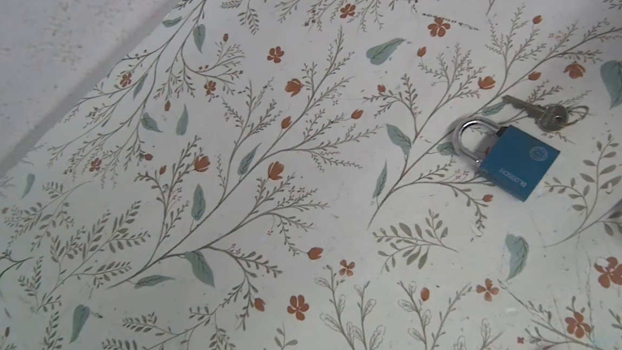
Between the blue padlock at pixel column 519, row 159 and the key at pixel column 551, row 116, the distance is 0.04 metres.
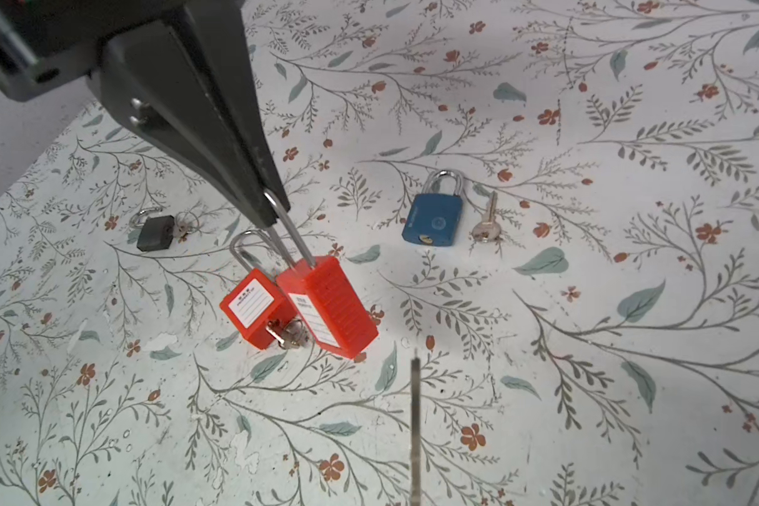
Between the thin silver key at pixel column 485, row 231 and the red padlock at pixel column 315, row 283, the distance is 0.15 metres.
